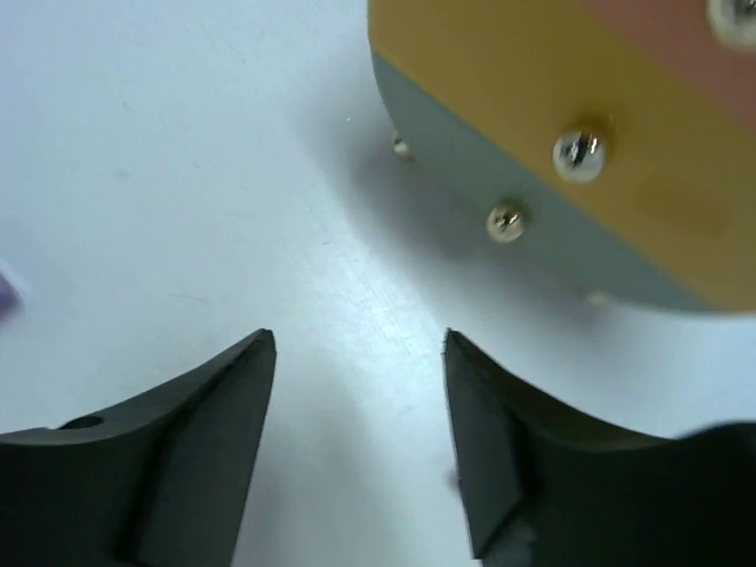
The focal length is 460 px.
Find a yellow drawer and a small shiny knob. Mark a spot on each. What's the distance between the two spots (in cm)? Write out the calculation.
Yellow drawer: pixel (526, 71), depth ≈ 16.7 cm
Small shiny knob: pixel (579, 154), depth ≈ 17.1 cm
Offset across the image ≈ 3.6 cm
Depth offset = 17.1 − 16.7 = 0.4 cm
Distance = √(offset across the image² + depth offset²) = √(3.6² + 0.4²) = 3.6 cm
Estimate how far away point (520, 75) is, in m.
0.170
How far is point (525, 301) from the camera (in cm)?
29.9
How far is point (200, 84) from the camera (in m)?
0.313
